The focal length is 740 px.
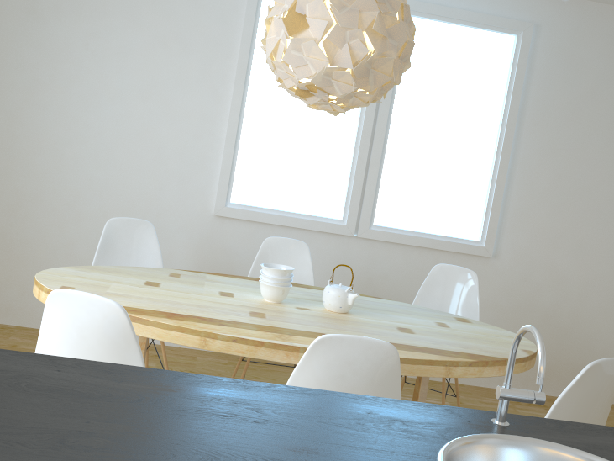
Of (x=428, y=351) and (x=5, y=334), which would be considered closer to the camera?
(x=428, y=351)

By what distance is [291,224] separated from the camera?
485 centimetres

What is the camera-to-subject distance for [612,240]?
513 cm

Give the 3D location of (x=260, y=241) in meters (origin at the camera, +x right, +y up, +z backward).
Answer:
(-0.30, -0.07, -4.89)

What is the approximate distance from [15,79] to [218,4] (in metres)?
1.35

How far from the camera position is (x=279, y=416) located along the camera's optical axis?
1.33 m

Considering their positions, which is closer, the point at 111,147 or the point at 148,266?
the point at 148,266

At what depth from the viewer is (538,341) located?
1367 mm

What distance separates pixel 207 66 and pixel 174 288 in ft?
6.37

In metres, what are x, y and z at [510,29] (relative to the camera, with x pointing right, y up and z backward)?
(1.34, 1.32, -4.83)

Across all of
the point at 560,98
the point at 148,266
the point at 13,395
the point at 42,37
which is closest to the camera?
the point at 13,395

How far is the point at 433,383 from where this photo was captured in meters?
5.07

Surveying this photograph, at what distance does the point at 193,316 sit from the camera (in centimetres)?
283

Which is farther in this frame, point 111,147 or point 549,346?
point 549,346

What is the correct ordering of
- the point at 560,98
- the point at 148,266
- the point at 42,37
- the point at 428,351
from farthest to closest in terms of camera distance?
1. the point at 560,98
2. the point at 42,37
3. the point at 148,266
4. the point at 428,351

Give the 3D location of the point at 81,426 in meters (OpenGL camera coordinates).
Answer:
(-0.35, -0.30, -1.16)

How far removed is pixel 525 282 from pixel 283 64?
2.89m

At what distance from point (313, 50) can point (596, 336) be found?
343 cm

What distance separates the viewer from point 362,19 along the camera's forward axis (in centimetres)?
279

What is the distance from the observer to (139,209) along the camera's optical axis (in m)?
4.78

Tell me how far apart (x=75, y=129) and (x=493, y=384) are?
10.7 feet

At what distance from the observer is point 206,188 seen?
4.81 m

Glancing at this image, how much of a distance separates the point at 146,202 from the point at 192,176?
1.11 feet
